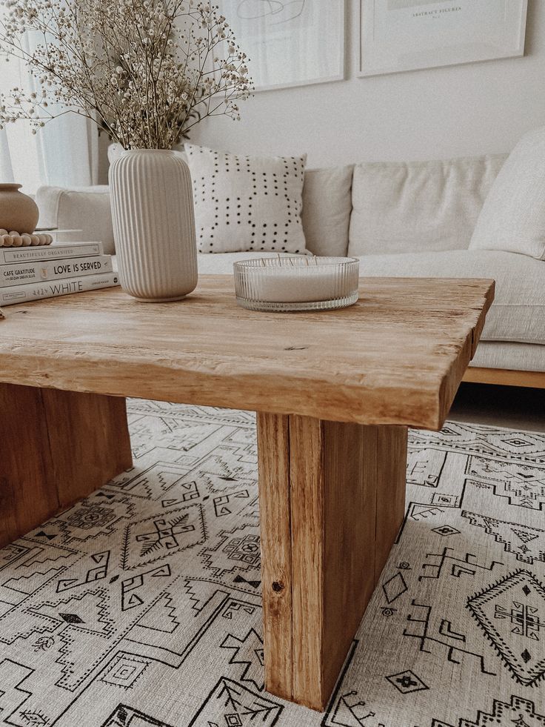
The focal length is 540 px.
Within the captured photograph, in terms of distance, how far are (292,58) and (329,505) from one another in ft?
8.36

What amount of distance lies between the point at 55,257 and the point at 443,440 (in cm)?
105

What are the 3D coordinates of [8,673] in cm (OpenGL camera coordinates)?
(-35, -41, -72)

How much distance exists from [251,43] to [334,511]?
2.64 m

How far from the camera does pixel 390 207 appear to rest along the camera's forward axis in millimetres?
2238

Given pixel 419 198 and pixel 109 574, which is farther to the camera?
pixel 419 198

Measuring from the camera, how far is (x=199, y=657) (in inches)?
28.8

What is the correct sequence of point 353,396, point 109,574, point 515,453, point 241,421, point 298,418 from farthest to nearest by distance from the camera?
point 241,421, point 515,453, point 109,574, point 298,418, point 353,396

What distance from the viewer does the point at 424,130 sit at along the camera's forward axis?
2.47 meters

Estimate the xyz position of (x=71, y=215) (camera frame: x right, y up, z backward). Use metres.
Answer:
(-0.78, 0.57, -2.10)

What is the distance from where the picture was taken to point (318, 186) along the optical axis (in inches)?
93.1

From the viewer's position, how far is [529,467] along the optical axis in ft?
4.21

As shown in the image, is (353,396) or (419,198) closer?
(353,396)

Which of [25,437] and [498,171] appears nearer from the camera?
[25,437]

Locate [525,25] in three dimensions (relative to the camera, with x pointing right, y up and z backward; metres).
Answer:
(1.02, 1.37, -2.19)

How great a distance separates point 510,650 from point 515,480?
21.7 inches

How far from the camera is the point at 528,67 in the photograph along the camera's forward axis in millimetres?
2244

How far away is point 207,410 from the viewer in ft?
5.71

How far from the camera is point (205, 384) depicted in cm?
53

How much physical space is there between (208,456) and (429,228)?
133cm

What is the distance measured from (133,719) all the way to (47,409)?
617mm

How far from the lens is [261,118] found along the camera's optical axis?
2.74m

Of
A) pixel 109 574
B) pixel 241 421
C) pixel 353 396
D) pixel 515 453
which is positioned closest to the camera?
pixel 353 396
